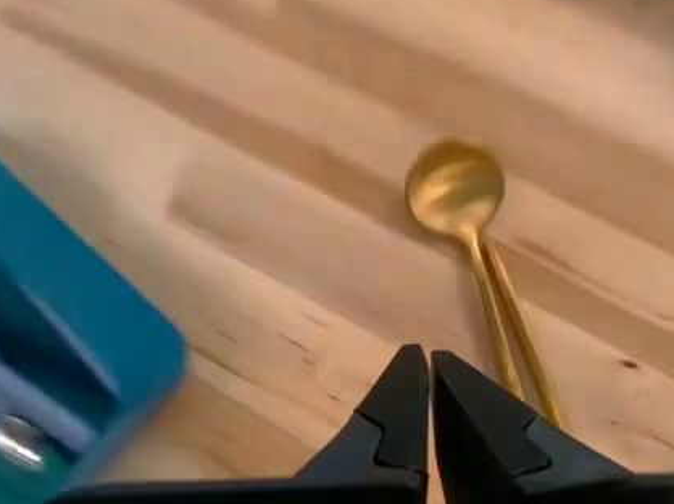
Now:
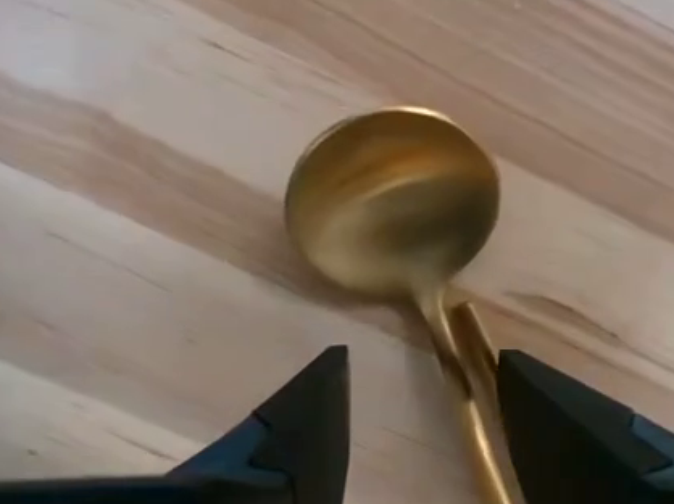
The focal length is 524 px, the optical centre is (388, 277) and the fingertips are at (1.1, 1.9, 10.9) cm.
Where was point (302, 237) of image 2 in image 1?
[412, 204]
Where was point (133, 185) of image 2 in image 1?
[336, 180]
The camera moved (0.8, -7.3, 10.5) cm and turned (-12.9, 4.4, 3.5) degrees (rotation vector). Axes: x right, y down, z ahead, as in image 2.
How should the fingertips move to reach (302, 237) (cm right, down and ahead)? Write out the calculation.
Match in image 1: (412, 204)
Lens distortion: small
Without the rotation = (412, 204) rotated by (12.9, -4.4, -3.5) degrees = (363, 78)
Disparity in y = 78 - 237 = -159 px
Pixels from centre = 78 - 277 = -199 px
Depth = (focal length · move down - pixels from centre · move ahead) / disparity = (524 · (-7.3) - (-199) · 10.5) / (-159) = (-3825.2 - (-2089.5)) / (-159) = -1735.7 / (-159) = 10.9 cm
Right of the camera = (x - centre x) · depth / focal length = (302 - 388) · 10.9 / 524 = -1.8 cm
Down from the camera = (y - centre y) · depth / focal length = (237 - 277) · 10.9 / 524 = -0.8 cm
From the fingertips = (right, down, depth) - fingertips = (-1.8, -0.8, 10.9) - (1.1, 1.9, 10.9) = (-2.9, -2.7, 0.0) cm
Between the fingers? no
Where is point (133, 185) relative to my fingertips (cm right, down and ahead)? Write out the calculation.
Match in image 1: (336, 180)
Lens distortion: small
Without the rotation = (336, 180) rotated by (12.9, -4.4, -3.5) degrees = (279, 54)
Disparity in x = 279 - 133 = 146 px
Pixels from centre = 279 - 388 = -109 px
Depth = (focal length · move right - pixels from centre · move ahead) / disparity = (524 · 0.8 - (-109) · 10.5) / 146 = (419.2 - (-1144.5)) / 146 = 1563.7 / 146 = 10.7 cm
Right of the camera = (x - centre x) · depth / focal length = (133 - 388) · 10.7 / 524 = -5.2 cm
Down from the camera = (y - centre y) · depth / focal length = (185 - 277) · 10.7 / 524 = -1.9 cm
From the fingertips = (right, down, depth) - fingertips = (-5.2, -1.9, 10.7) - (1.1, 1.9, 10.9) = (-6.3, -3.8, -0.2) cm
Between the fingers? no
